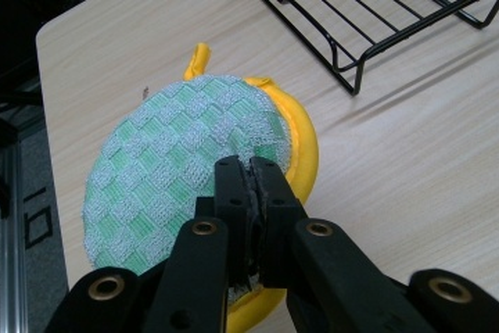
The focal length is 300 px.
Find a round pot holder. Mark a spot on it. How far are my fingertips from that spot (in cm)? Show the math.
Where the fingertips would meet: at (244, 186), depth ≈ 11.4 cm
Round pot holder: at (215, 117), depth ≈ 13.0 cm
Ahead = object depth - fingertip depth = 13.0 - 11.4 = 1.6 cm
Right of the fingertips ≈ -1.1 cm
Down from the fingertips ≈ -2.9 cm
Distance = √(ahead² + right² + down²) = √(1.6² + (-1.1)² + (-2.9)²) = 3.5 cm
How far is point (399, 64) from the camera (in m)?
0.23
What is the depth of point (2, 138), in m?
1.24
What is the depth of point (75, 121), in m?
0.31
